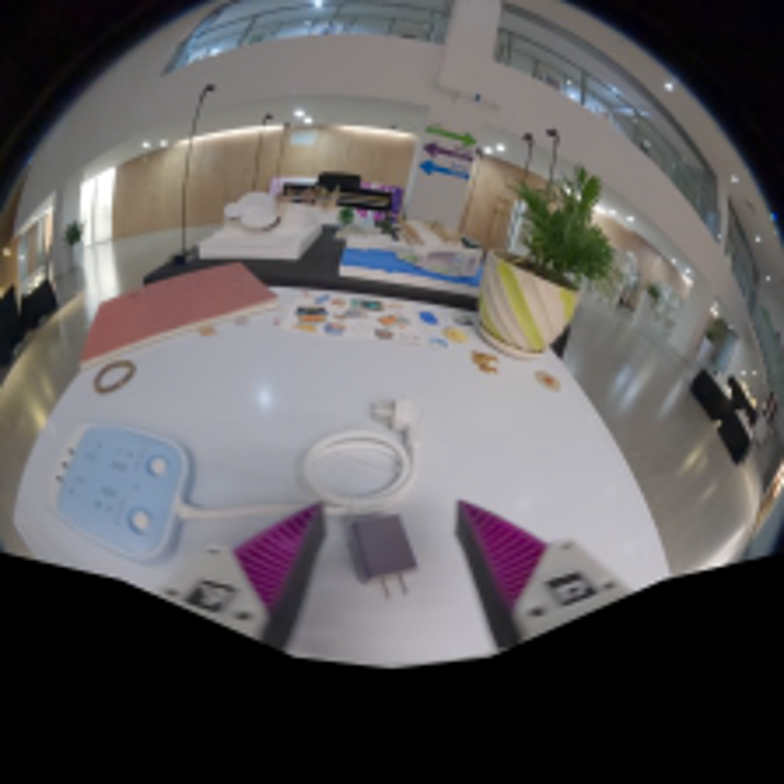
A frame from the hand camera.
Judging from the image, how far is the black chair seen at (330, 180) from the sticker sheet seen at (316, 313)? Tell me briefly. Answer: It comes to 3.603 meters.
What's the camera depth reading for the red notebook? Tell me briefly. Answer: Estimated at 0.439 meters.
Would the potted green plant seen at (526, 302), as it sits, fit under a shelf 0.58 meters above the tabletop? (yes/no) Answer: yes
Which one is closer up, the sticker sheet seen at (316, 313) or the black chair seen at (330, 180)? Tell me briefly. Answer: The sticker sheet is in front.
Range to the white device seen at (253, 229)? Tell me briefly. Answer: Roughly 0.777 meters.
